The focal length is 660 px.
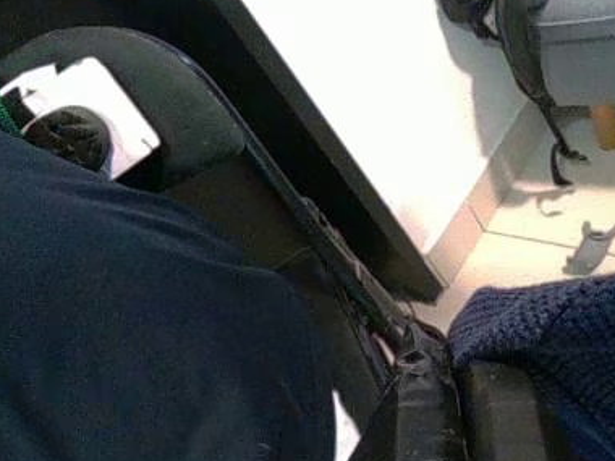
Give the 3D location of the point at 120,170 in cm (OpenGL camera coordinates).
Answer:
(-15.7, 5.0, -57.7)

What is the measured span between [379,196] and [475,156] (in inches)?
8.25

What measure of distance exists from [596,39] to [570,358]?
0.844m

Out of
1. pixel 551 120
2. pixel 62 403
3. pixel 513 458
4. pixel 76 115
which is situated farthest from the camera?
pixel 551 120

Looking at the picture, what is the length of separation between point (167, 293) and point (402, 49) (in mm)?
633

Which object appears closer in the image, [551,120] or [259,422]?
[259,422]

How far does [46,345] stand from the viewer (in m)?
0.334

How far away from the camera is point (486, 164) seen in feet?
3.407

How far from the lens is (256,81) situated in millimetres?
790

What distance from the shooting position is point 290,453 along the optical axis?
0.391m

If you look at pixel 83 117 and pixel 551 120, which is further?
pixel 551 120

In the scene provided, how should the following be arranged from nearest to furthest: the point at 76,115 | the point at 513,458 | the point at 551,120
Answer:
1. the point at 513,458
2. the point at 76,115
3. the point at 551,120

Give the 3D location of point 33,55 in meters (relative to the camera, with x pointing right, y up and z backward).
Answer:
(-0.235, 0.150, -0.601)

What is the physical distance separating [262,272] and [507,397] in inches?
15.77

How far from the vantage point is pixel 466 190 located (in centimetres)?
102.6

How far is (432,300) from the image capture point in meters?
1.029

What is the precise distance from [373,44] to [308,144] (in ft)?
0.550

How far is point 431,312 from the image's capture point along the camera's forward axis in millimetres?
1020

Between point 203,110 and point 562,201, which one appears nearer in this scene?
point 203,110

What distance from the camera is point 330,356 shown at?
0.529 m

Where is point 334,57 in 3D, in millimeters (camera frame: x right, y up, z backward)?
(35, 220, -848)

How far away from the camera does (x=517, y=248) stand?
3.303 feet
